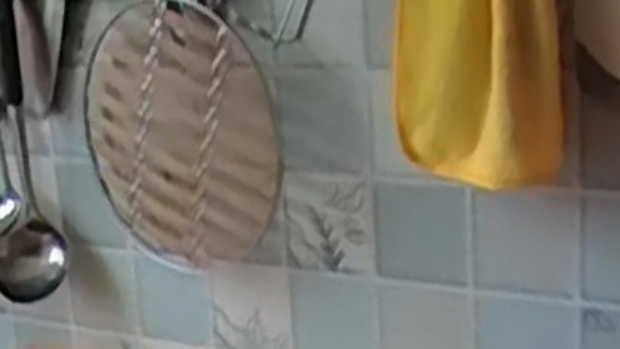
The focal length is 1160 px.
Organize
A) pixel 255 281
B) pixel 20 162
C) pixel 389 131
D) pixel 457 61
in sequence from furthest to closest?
1. pixel 20 162
2. pixel 255 281
3. pixel 389 131
4. pixel 457 61

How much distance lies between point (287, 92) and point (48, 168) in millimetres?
309

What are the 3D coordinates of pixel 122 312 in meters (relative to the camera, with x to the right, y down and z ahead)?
(-0.214, 0.157, 1.313)

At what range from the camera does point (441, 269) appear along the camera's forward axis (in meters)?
1.104

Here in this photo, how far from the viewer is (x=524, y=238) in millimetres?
1037

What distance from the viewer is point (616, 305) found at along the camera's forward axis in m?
1.037

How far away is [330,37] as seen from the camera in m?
1.174

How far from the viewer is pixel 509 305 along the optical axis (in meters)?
1.081

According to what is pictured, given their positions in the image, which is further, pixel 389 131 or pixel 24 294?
pixel 24 294

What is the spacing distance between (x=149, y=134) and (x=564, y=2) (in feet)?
1.516

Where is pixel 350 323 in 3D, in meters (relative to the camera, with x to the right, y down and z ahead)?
(0.041, 0.150, 1.162)

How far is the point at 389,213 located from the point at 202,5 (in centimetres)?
26.8

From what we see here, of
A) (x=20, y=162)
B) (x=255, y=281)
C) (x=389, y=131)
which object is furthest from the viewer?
(x=20, y=162)

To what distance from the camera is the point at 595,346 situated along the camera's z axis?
41.41 inches

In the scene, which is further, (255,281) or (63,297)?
(63,297)

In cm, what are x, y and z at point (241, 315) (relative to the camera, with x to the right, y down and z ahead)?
(-7.3, 14.9, 122.1)

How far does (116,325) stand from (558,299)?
52.8 centimetres

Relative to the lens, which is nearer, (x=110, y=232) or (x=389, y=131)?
(x=389, y=131)

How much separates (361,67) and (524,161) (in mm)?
194

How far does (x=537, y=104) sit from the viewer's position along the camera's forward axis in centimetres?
92.6

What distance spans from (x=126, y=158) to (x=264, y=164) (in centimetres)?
20.5

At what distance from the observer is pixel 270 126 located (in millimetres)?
1087

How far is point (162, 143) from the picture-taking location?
47.18 inches
